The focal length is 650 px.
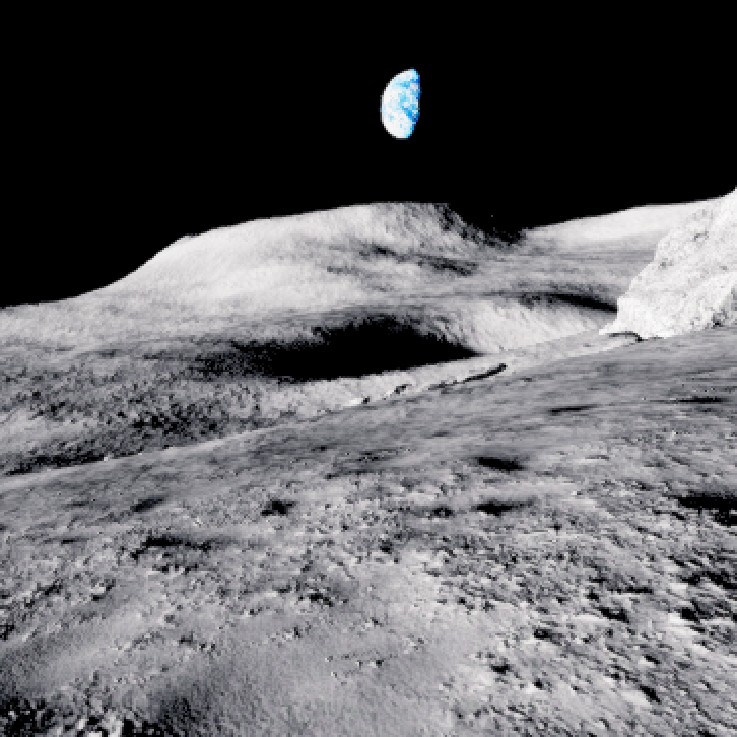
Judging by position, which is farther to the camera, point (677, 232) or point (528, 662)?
point (677, 232)

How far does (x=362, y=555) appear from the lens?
3850mm

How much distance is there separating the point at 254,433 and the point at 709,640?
51.5ft

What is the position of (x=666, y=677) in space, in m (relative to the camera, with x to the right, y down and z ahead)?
(0.97, 1.00, 1.94)

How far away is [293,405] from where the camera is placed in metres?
63.8

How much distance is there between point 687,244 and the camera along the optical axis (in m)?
28.0

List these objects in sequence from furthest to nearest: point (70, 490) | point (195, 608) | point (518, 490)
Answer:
1. point (70, 490)
2. point (518, 490)
3. point (195, 608)

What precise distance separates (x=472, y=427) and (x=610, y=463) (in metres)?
5.19

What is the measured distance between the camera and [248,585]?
12.1 ft

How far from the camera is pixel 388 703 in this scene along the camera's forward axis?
211cm

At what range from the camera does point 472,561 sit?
10.9 feet

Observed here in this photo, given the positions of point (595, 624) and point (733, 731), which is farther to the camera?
point (595, 624)

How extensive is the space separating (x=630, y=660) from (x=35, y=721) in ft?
7.54

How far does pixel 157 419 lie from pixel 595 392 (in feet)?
190

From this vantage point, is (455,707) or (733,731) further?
(455,707)

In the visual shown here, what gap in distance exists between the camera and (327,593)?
333 cm

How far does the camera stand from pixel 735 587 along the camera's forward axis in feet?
8.02

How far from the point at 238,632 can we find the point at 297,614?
11.7 inches

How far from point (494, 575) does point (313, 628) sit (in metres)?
0.91

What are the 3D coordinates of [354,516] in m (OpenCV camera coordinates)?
(-0.11, 1.15, 4.81)

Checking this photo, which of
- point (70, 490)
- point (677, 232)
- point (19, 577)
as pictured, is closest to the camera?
point (19, 577)

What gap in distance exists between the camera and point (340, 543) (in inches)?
166

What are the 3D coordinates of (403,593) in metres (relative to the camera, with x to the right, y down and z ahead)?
(0.17, 1.13, 3.09)
